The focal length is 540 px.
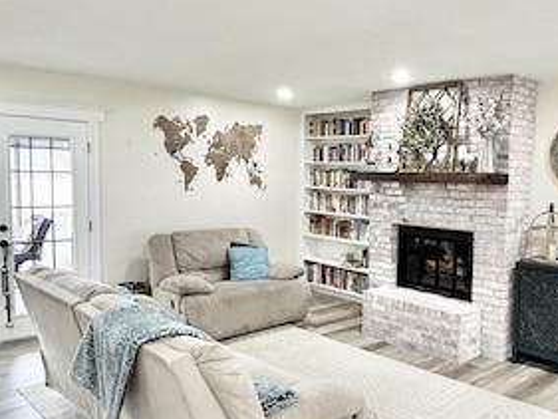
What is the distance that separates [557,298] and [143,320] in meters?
3.15

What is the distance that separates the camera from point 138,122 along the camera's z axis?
5712 mm

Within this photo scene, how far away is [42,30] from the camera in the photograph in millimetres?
3695

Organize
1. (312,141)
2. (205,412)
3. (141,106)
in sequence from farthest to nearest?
1. (312,141)
2. (141,106)
3. (205,412)

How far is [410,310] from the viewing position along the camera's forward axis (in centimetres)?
471

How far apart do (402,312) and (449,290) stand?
500 mm

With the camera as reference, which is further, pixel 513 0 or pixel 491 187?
pixel 491 187

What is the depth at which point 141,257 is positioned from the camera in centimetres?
585

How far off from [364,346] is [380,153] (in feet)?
6.35

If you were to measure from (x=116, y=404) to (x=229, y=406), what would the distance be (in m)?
0.64

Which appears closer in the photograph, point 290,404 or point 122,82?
point 290,404

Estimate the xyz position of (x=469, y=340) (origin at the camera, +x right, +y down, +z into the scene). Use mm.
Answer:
(1642, 1119, 4332)

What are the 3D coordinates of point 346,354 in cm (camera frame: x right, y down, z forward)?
(62, 125, 456)

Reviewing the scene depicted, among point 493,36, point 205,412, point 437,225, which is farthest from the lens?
point 437,225

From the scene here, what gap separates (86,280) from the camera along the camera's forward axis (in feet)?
11.3

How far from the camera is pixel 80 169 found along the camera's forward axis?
5435 mm

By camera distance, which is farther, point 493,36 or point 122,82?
point 122,82

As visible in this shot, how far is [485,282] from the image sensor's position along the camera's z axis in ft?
14.4

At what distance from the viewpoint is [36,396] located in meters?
3.94

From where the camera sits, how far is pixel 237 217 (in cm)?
653

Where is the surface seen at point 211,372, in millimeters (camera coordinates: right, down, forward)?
(-245, 648, 2184)

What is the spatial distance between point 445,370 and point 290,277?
1962mm

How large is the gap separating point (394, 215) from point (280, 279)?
133 centimetres
